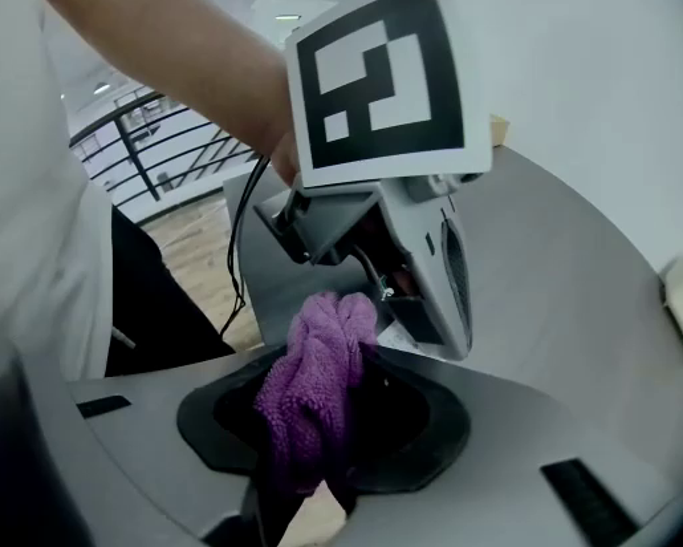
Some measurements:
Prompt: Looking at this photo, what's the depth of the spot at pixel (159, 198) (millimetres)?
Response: 1416

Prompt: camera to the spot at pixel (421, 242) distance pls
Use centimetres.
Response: 10.1

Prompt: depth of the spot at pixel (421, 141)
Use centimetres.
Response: 5.9

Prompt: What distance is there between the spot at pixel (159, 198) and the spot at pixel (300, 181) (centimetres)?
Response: 229.2

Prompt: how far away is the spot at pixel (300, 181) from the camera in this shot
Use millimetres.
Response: 93

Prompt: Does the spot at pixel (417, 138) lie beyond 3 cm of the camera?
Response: yes

